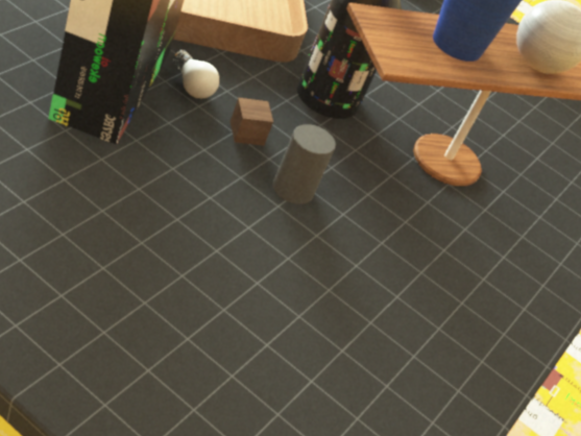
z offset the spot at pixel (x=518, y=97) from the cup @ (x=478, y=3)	12.3 inches
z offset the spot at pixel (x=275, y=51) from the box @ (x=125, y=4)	10.2 inches
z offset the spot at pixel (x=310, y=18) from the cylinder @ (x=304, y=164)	10.7 inches
